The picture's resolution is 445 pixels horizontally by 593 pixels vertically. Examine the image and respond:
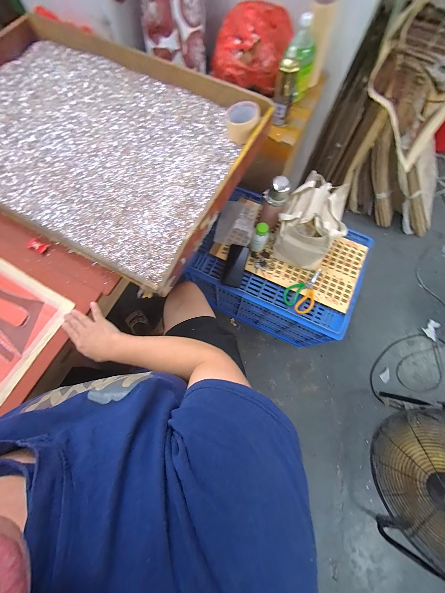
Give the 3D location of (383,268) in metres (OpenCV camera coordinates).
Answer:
(0.998, -0.174, 1.299)

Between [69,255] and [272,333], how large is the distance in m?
0.96

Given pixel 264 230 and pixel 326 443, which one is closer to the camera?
pixel 264 230

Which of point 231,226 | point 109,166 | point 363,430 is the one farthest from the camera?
point 363,430

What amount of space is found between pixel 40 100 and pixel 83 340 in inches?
33.13

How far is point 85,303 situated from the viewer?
48.5 centimetres

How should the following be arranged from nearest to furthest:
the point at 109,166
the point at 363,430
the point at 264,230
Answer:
the point at 109,166
the point at 264,230
the point at 363,430

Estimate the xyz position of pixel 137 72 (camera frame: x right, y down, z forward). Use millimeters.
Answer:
(-281, -740, 694)

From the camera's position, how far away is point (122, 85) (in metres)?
0.69

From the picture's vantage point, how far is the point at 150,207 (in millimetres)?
551

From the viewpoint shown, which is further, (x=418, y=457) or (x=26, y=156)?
(x=418, y=457)

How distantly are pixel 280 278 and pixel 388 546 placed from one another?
1262 mm

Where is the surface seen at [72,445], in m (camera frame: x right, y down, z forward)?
(-0.134, 0.134, 0.188)

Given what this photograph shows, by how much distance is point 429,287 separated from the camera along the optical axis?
126.8cm

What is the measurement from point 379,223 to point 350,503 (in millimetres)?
1511

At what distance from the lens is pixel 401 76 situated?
3.056 ft

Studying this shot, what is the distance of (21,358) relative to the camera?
17.79 inches

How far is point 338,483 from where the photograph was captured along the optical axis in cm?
99.0

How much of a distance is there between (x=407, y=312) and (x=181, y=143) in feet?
4.74

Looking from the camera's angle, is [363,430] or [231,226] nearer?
[231,226]

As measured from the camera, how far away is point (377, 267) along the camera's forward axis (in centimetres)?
130.4

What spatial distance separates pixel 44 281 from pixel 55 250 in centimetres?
8.2

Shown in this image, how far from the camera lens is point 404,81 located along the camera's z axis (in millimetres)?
942
